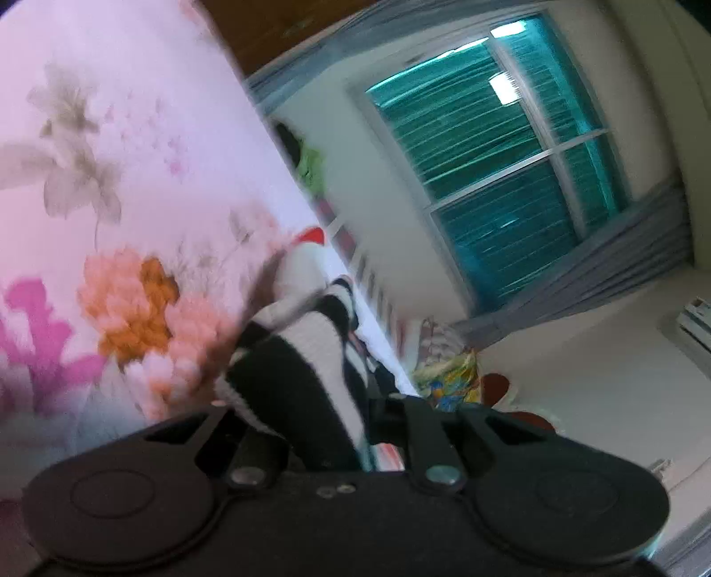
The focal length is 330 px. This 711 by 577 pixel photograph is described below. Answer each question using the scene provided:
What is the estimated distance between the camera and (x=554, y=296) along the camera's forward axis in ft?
6.42

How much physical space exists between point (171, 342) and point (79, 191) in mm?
86

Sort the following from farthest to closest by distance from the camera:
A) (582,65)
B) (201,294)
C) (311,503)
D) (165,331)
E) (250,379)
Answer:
(582,65)
(201,294)
(165,331)
(250,379)
(311,503)

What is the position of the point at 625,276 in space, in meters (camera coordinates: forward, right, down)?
(1.735, 1.973, -0.162)

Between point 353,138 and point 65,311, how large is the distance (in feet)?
6.30

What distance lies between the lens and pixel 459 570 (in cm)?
3.6

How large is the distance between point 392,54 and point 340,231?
1.14 m

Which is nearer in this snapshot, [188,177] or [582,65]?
[188,177]

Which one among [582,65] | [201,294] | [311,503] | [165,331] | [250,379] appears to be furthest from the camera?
[582,65]

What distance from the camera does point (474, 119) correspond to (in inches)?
69.73

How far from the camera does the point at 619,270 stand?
1733 millimetres

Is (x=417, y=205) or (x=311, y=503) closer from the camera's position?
(x=311, y=503)

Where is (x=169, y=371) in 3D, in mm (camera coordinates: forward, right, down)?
(129, -79, 32)

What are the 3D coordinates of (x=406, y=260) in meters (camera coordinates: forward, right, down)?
(2.033, 0.361, -0.241)

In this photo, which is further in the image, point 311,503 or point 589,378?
point 589,378

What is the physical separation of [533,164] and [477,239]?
67.2 centimetres

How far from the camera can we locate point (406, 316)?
214.3cm

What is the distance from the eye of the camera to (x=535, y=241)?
2016 millimetres

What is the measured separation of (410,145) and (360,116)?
374 mm

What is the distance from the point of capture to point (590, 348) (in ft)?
5.89

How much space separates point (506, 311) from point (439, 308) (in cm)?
47.2

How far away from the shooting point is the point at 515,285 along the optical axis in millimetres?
2133

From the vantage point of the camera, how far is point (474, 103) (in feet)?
5.65
